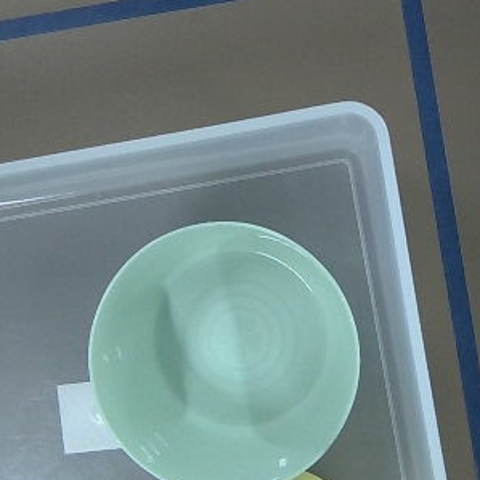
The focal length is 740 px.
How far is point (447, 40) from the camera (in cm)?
37.3
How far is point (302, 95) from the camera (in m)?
0.376
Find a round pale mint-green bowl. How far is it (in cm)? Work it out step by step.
Pixel: (223, 357)
Edges: (89, 359), (360, 359)
Size in the image = 360 - 89 = 271 px
Real size ≈ 12.5 cm
Distance from the camera = focal length * real size / size in the image = 740 * 12.5 / 271 = 34.1 cm
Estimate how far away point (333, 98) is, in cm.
37.6
